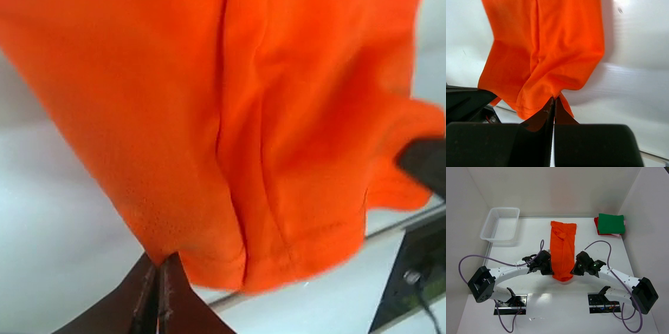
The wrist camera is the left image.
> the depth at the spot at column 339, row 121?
Approx. 198 millimeters
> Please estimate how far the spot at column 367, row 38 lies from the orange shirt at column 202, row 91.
Approx. 83 millimeters
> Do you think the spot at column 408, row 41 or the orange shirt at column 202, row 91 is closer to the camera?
The orange shirt at column 202, row 91
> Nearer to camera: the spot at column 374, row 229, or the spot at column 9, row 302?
The spot at column 9, row 302
